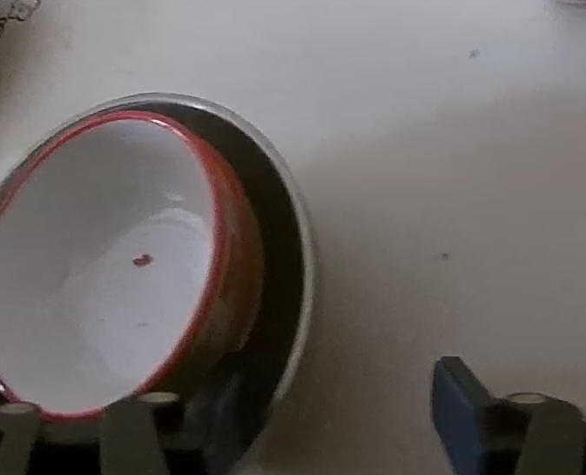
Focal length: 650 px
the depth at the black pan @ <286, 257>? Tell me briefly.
From the viewpoint of this photo, the black pan @ <286, 257> is 14.2cm away.
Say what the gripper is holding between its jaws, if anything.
Nothing, the jaws are open
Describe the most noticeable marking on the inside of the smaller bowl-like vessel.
There is a small, irregular reddish spot on its inner base.
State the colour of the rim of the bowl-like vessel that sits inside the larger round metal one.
The rim is red.
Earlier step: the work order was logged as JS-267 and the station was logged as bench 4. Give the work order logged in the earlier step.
The work order logged was JS-267.
